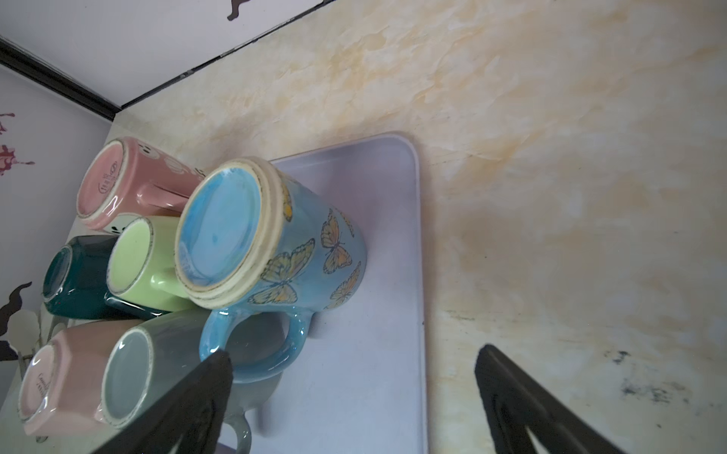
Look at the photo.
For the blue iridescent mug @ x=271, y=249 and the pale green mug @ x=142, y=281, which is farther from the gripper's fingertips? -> the pale green mug
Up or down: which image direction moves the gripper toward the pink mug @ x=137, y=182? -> up
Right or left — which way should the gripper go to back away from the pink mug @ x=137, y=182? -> right
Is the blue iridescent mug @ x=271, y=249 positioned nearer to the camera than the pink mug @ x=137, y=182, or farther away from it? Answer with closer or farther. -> closer
